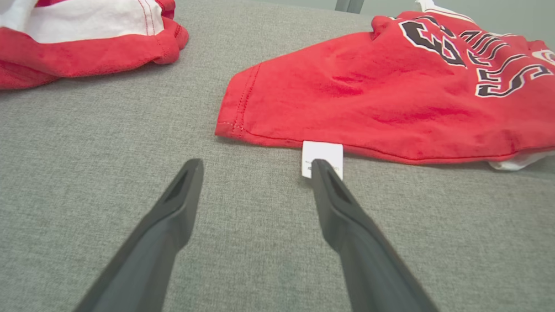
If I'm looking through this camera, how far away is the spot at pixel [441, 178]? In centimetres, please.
Roughly 19.3 centimeters
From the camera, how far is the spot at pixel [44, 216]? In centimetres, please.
Roughly 13.6 centimeters
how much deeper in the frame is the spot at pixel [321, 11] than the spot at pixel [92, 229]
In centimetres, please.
Roughly 25.2 centimeters
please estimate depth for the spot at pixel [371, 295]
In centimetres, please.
Roughly 6.3 centimeters
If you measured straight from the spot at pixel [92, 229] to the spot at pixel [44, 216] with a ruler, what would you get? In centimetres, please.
Roughly 3.0 centimeters
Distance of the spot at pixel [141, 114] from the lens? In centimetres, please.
Roughly 18.9 centimeters
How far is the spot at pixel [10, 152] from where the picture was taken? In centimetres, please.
Roughly 15.3 centimeters
